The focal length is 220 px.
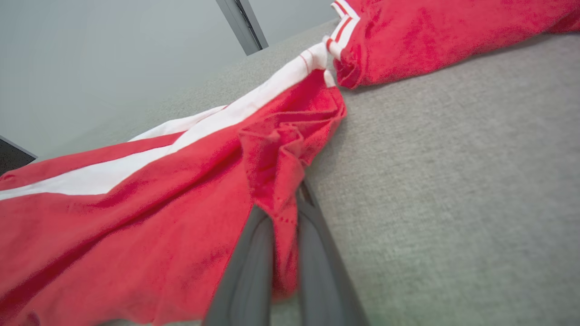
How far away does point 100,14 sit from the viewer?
1.610 ft

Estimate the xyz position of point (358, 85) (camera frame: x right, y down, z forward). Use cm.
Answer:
(4.9, -5.3, 15.7)

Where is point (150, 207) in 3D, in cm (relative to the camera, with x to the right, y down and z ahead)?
(-8.0, 2.7, 12.7)

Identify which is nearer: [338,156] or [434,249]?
[434,249]

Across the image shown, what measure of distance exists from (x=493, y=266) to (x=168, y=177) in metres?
0.160

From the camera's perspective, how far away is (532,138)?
95 mm

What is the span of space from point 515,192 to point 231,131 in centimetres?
13.9

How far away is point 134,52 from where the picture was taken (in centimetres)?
56.1

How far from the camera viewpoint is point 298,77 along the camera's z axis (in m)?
0.136

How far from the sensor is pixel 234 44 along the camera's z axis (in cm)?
55.6

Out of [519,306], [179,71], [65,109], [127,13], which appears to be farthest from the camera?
[65,109]

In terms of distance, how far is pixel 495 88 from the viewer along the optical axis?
117 millimetres

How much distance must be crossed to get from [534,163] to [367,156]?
0.224ft

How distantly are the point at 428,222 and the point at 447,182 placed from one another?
21mm

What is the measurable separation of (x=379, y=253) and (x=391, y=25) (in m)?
0.150

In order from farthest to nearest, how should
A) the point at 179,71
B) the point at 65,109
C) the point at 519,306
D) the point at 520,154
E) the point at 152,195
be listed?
the point at 65,109, the point at 179,71, the point at 152,195, the point at 520,154, the point at 519,306

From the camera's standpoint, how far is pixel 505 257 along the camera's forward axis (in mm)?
74

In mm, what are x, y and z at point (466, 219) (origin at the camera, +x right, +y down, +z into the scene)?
(70, 23, 86)

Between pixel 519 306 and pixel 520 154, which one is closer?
pixel 519 306

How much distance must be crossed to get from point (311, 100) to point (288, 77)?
20 millimetres

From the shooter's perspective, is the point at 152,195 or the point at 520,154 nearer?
the point at 520,154

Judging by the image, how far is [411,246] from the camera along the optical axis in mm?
87

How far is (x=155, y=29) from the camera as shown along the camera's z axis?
0.521m
